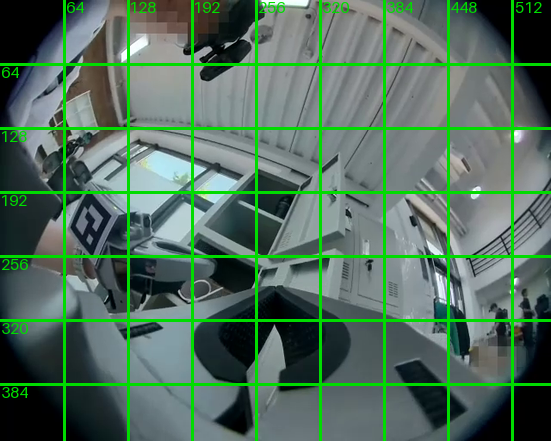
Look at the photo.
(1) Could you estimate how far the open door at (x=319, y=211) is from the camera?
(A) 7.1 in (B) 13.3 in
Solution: B
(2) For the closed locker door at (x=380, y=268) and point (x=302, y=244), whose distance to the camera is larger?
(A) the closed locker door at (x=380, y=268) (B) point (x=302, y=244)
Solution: A
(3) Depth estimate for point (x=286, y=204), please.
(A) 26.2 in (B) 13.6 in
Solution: A
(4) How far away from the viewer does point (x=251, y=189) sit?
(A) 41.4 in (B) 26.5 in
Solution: B
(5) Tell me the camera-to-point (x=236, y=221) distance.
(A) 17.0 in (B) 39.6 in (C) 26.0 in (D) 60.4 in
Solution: C
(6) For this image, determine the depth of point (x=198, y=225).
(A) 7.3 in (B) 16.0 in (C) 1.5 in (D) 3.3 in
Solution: B
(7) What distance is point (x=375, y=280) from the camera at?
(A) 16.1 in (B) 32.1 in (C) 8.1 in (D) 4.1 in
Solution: A
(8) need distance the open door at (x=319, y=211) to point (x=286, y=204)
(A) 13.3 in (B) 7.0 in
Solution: A
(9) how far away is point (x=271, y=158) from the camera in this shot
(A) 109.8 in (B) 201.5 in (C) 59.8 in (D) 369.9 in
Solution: C
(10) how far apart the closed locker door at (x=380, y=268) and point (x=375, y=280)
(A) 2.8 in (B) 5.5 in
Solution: A
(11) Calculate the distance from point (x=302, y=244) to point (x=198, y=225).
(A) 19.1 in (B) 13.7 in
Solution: B
